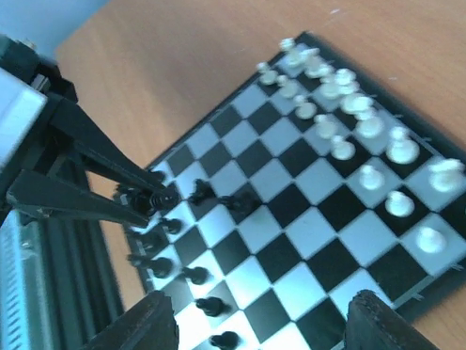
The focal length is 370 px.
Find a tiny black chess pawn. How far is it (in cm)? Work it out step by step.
Pixel: (212, 307)
Opposite edges: (196, 307), (225, 307)
Size in pixels = 225 - 196 = 29 px
Real size: about 2.3 cm
Depth = focal length * real size / size in pixels = 370 * 2.3 / 29 = 29.3 cm
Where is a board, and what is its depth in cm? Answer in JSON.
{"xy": [321, 241], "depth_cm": 28.4}
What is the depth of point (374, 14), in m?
0.376
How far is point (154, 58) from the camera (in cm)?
52.6
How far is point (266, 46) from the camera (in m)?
0.430
